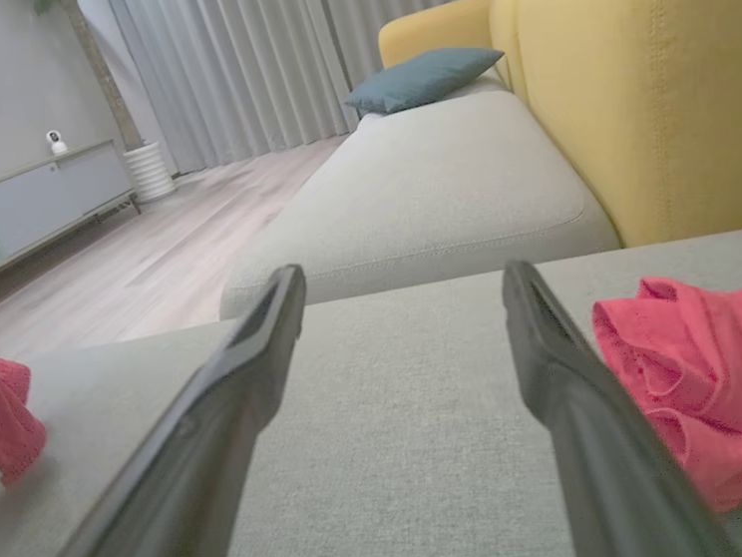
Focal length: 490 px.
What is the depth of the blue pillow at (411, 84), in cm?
174.8
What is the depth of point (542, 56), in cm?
105.8
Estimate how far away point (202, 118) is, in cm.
401.0
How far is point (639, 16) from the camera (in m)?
0.47
